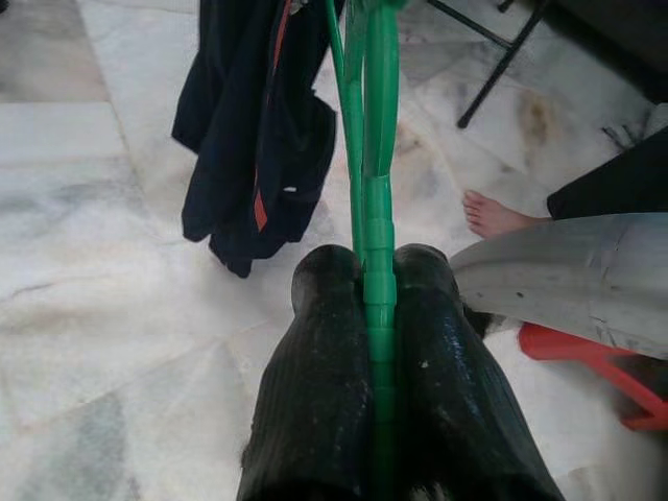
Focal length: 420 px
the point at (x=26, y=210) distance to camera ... 0.672 m.
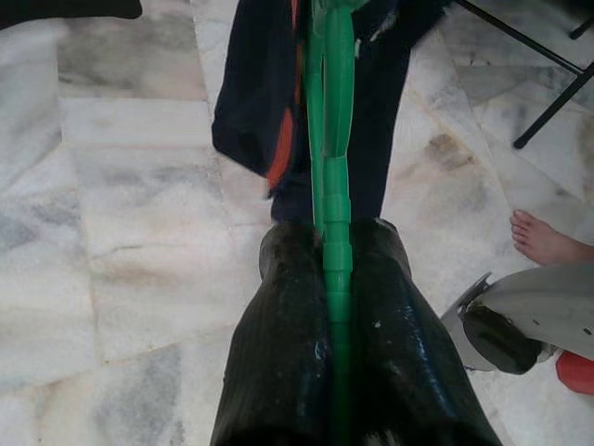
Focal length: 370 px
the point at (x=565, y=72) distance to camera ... 0.995 m.
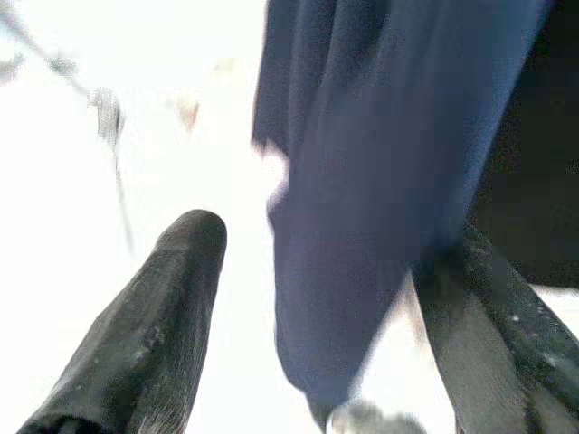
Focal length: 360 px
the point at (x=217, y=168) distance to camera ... 0.777 m.
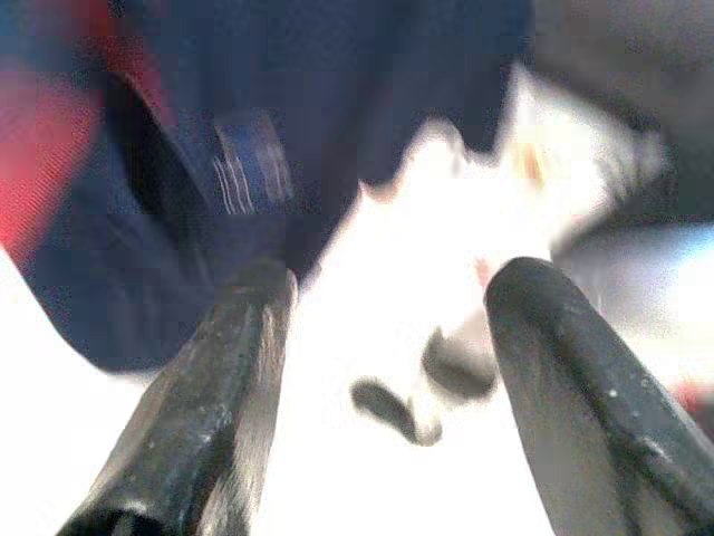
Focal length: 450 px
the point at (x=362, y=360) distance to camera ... 0.804 m.
